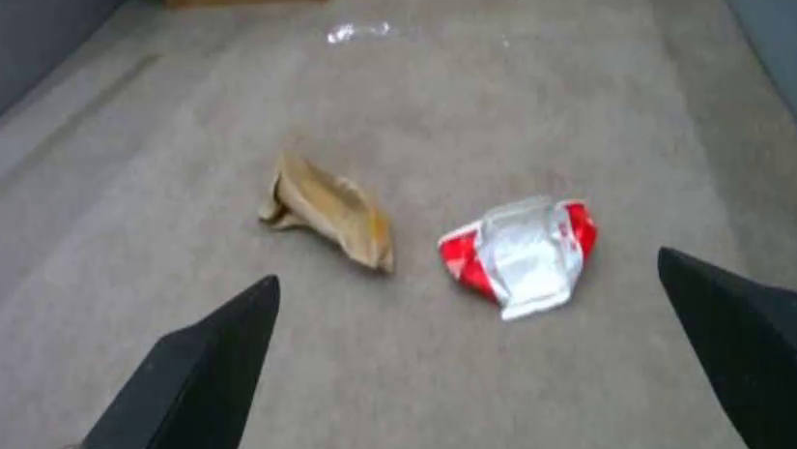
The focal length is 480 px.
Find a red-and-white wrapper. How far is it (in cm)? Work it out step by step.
Position in the image: (522, 252)
Opposite edges: (453, 279), (596, 236)
Size in pixels = √((596 − 453)² + (279 − 236)²) = 149 px
Actual size ≈ 14.4 cm
Distance from the camera = focal length × actual size ÷ size in pixels = 480 × 14.4 ÷ 149 = 46.4 cm
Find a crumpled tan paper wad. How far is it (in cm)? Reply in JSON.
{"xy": [328, 208], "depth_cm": 51.0}
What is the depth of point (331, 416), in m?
0.40
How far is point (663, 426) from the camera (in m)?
0.37
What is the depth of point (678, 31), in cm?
79.9
